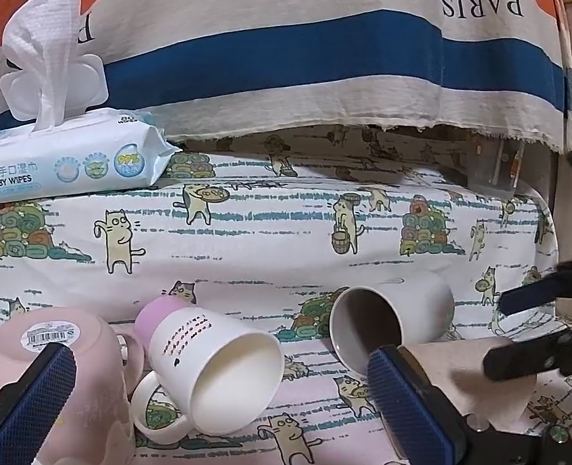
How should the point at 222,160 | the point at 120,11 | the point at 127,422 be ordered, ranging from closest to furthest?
the point at 127,422, the point at 120,11, the point at 222,160

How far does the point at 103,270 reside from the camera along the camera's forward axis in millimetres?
251

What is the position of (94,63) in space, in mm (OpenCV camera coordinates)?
(-165, -158, 254)

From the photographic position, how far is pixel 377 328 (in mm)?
335

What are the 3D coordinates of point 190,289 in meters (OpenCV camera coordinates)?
(-0.081, 0.049, 0.286)

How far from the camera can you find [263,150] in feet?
1.447

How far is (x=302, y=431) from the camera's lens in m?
0.221

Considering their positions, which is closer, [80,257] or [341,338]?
[80,257]

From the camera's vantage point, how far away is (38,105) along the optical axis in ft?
0.813

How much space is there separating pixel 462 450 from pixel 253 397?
0.668 feet

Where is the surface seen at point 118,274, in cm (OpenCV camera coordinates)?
(-13.3, 3.3, 25.5)

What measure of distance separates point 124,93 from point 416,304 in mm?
343

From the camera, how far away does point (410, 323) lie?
26.5 cm

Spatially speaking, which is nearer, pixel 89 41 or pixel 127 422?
pixel 127 422

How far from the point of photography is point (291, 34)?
308 mm

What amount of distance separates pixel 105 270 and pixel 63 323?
0.094 metres

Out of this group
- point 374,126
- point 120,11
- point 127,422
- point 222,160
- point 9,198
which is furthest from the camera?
point 374,126

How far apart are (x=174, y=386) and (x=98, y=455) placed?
6.7 cm

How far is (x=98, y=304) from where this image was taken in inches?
10.04

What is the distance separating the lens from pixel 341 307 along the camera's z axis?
1.040ft

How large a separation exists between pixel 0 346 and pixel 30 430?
0.354ft

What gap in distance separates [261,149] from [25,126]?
0.284 m

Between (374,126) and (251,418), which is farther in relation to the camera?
(374,126)
